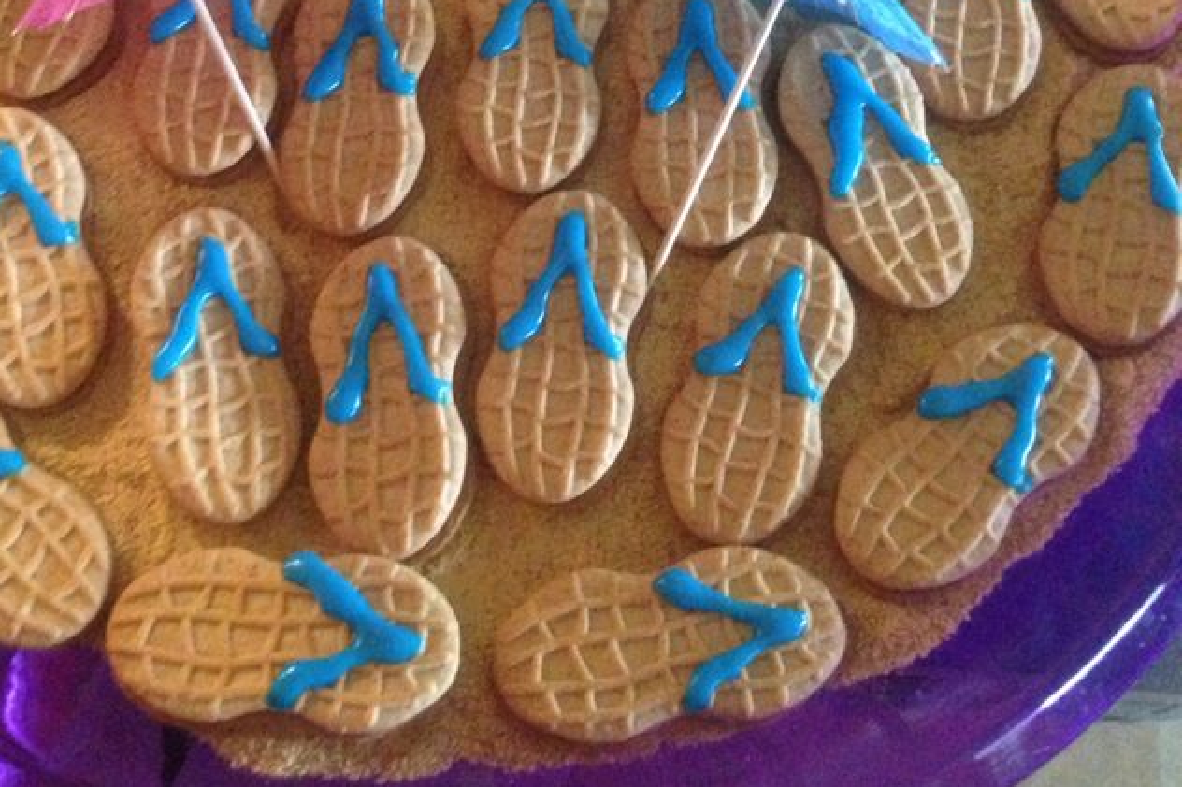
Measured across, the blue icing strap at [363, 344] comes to 21mm.
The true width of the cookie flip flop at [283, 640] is 30mm.
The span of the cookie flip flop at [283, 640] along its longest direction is 67mm.
